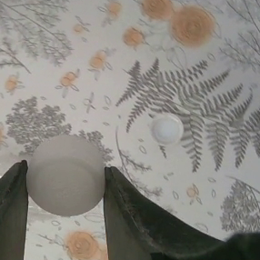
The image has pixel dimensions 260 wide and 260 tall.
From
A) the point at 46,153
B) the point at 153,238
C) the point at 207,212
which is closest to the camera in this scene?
the point at 153,238

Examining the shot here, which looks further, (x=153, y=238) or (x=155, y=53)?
(x=155, y=53)

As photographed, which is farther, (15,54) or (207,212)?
(15,54)

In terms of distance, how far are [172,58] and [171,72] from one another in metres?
0.014

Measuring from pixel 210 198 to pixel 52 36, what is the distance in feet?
0.738

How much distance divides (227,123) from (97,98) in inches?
4.93

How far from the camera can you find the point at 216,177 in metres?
0.343

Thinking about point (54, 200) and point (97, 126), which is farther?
point (97, 126)

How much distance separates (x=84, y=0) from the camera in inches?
14.68

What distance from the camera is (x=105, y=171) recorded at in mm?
139

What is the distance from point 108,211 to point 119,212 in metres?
0.032

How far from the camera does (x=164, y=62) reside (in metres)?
0.359

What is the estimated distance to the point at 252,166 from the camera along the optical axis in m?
0.342

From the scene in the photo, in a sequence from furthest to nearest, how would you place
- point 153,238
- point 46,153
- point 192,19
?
1. point 192,19
2. point 46,153
3. point 153,238

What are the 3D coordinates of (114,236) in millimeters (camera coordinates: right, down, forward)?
(-5, 34, 113)

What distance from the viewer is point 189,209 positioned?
1.119 ft

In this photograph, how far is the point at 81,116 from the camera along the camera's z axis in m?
0.359

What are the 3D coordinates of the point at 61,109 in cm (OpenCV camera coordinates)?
(-7.1, -2.1, 36.1)

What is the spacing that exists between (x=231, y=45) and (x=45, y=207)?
0.274 metres

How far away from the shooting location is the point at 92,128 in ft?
1.169

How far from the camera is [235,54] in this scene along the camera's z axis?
13.97 inches

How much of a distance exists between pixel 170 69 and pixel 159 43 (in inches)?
1.14

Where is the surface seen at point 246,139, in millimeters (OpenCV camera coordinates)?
(104, 9, 345)
